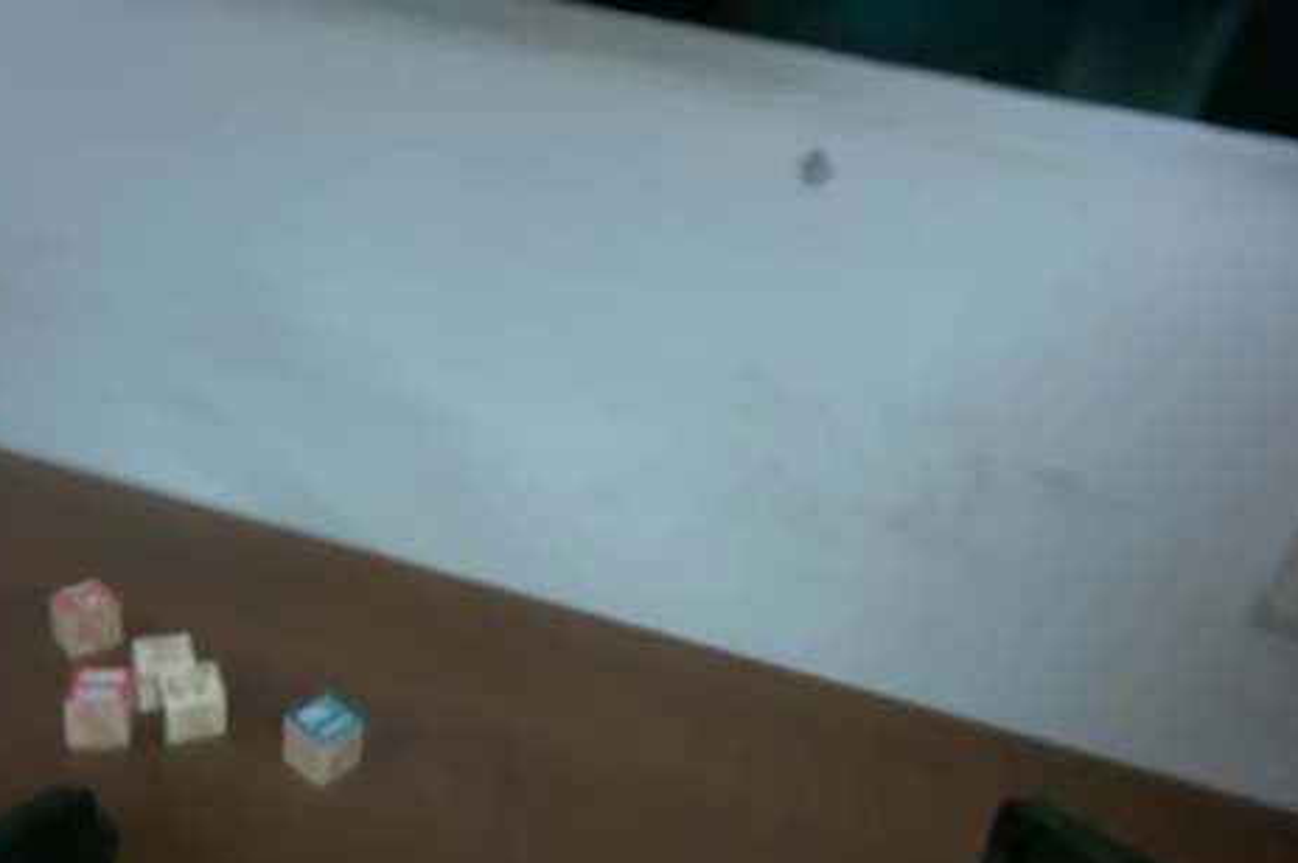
Tell me how wide the blue block at pixel (320, 735) is.
=> 43 mm
